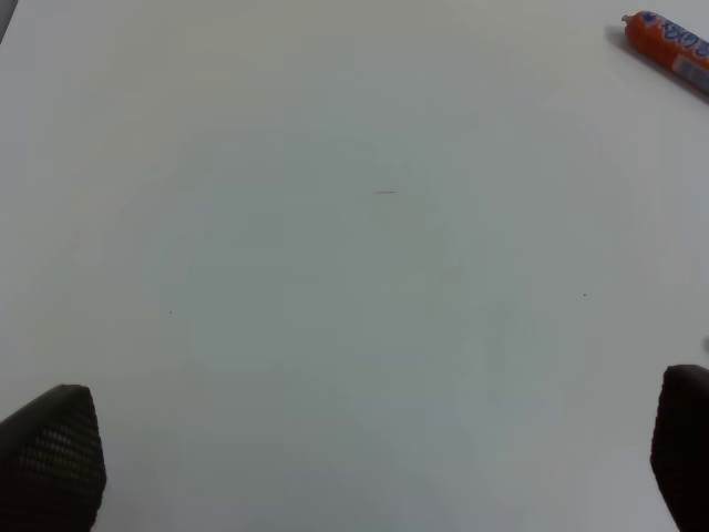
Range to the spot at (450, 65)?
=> 519 millimetres
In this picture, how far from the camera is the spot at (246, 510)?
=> 341 millimetres
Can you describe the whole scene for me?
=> A mostly bare, pale white surface fills the view, with a few tiny dark specks and a short thin line on it. A reddish-orange, sausage-shaped packaged item with printed lettering pokes in at the top right corner. The dark tips of the gripper show at the lower left and lower right edges.
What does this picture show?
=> It shows a nearly empty white surface with a red, tube-shaped wrapped item partly in view at the top right and two dark gripper fingers at the lower edges.
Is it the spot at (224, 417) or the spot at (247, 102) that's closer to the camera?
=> the spot at (224, 417)
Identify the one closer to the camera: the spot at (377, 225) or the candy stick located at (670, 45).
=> the spot at (377, 225)
